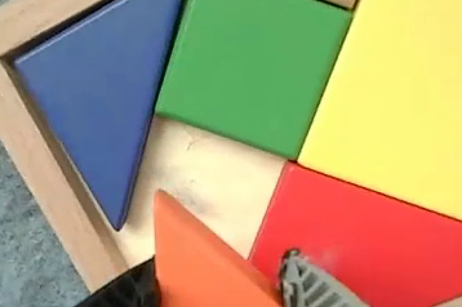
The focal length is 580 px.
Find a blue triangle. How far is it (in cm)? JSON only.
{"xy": [102, 97], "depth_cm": 13.8}
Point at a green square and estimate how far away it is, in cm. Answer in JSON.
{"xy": [249, 57], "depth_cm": 13.2}
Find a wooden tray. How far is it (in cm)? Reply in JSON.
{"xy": [52, 4], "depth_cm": 13.3}
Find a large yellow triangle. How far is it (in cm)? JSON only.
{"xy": [431, 89], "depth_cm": 13.0}
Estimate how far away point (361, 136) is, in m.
0.14
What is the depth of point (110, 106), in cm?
13.8
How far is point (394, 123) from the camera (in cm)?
13.3
